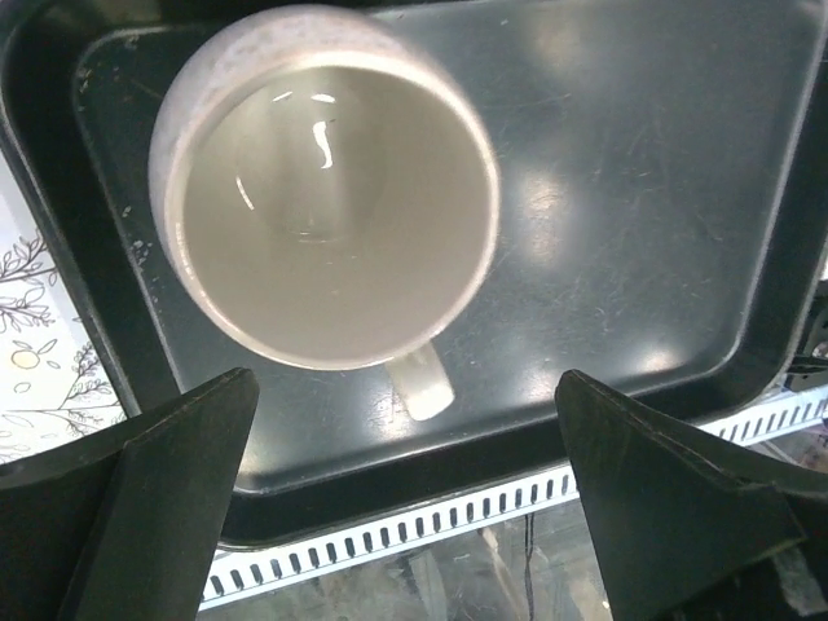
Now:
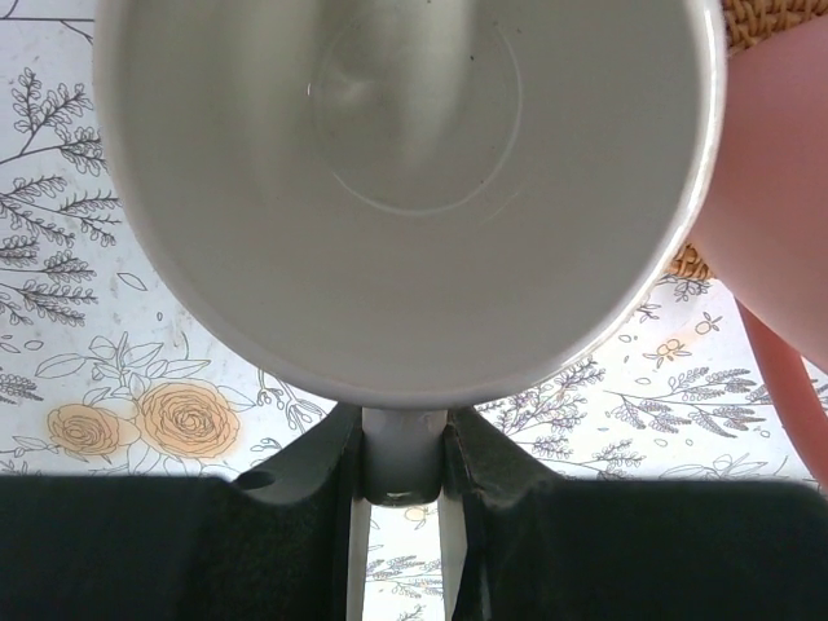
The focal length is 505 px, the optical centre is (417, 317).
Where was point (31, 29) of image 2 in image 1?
out of view
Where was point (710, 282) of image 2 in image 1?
out of view
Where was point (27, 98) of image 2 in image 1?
out of view
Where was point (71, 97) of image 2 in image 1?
out of view
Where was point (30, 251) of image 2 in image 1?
out of view
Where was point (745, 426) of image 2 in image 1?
out of view
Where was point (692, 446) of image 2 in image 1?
out of view
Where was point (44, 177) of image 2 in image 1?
out of view
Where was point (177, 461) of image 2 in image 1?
out of view
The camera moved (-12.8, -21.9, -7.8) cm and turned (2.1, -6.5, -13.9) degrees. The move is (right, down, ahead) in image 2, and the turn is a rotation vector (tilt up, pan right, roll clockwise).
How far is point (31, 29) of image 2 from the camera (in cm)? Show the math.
Match in image 1: out of view, so can't triangulate
Depth ~ 13.4 cm
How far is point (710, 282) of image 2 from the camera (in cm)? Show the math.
Match in image 1: out of view, so can't triangulate
Depth ~ 18.3 cm
